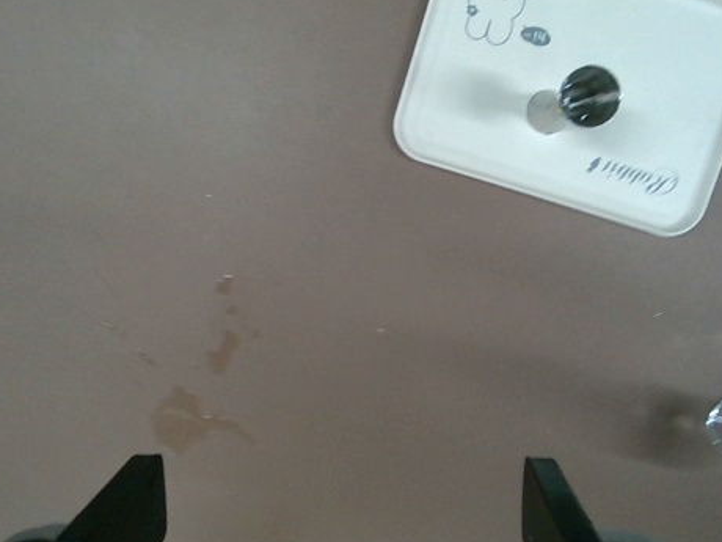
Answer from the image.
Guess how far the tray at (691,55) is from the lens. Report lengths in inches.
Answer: 21.7
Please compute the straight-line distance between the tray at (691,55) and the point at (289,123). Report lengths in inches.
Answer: 15.0
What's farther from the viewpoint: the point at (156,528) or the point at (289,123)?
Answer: point at (289,123)
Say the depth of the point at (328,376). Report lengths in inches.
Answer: 24.2
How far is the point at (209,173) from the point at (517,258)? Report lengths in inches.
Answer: 12.1
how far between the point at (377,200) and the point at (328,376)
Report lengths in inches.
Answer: 7.2
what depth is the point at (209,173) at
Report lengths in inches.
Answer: 23.1
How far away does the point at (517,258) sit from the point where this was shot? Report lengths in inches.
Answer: 23.2
